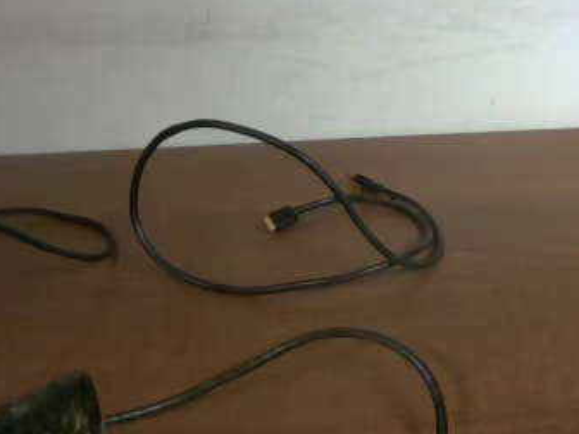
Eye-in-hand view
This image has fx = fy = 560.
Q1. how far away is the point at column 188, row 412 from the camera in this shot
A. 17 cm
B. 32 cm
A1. B. 32 cm

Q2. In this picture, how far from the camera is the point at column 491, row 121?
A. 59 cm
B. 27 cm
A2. A. 59 cm

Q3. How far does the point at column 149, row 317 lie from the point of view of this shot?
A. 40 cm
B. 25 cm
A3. A. 40 cm

